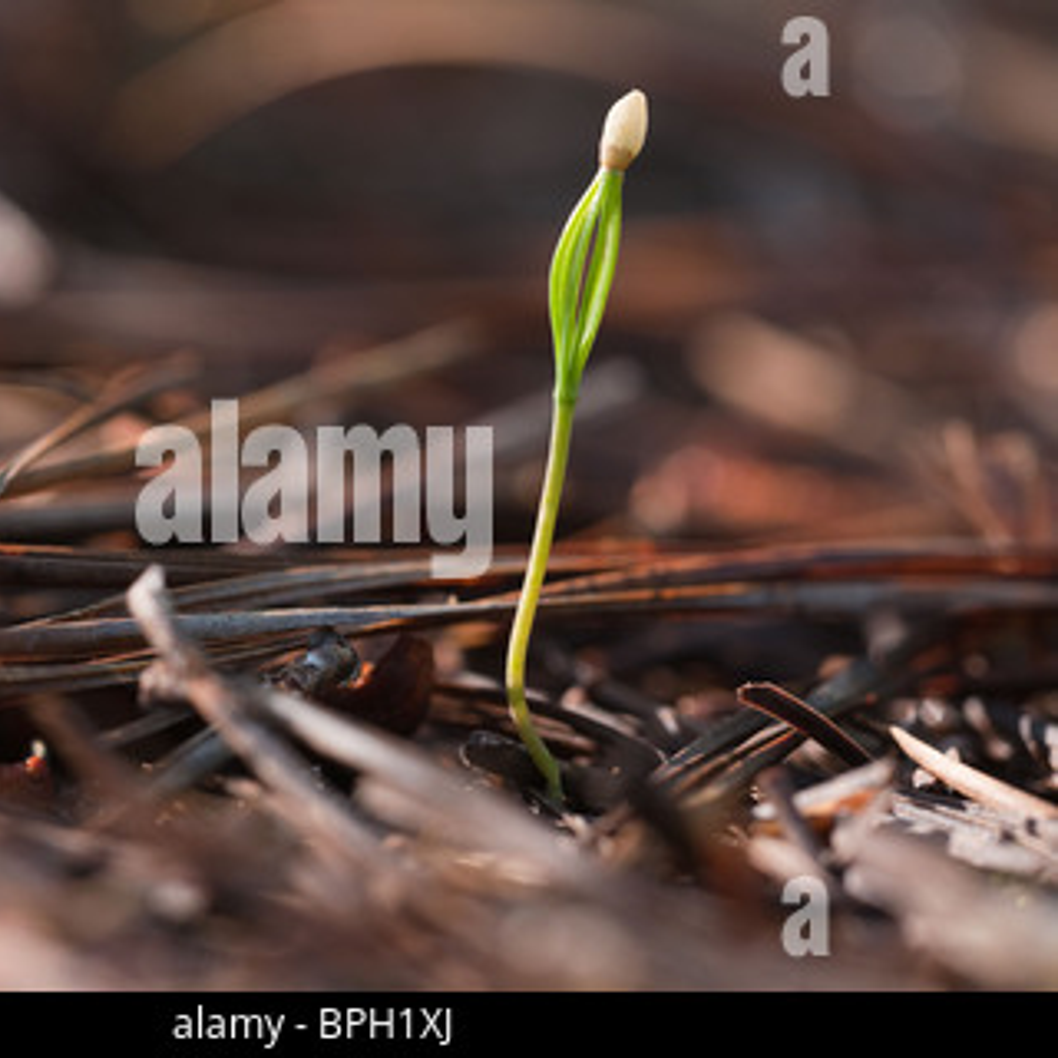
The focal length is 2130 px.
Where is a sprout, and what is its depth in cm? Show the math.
Position in the image: (573, 352)
Opposite edges: (547, 795), (619, 100)
Size in the image = √((619 − 547)² + (795 − 100)²) = 699 px
Physical size ≈ 5.3 cm
Distance = focal length × physical size / size in the image = 2130 × 5.3 / 699 = 16.2 cm
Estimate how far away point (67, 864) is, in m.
0.147
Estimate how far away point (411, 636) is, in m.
0.175
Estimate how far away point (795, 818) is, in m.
0.156
